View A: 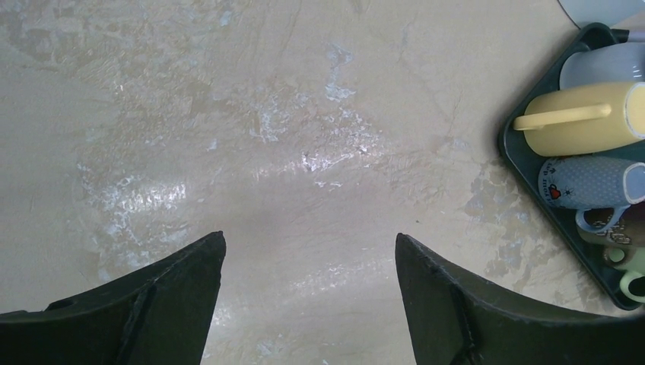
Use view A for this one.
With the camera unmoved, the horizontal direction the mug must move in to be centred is left.
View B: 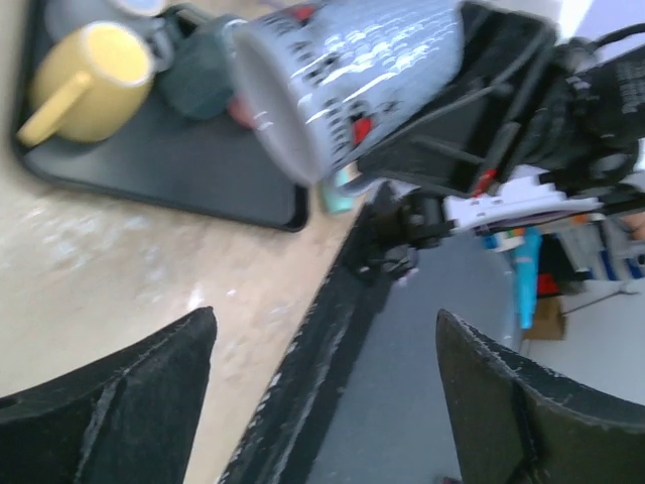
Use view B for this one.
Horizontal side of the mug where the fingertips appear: right
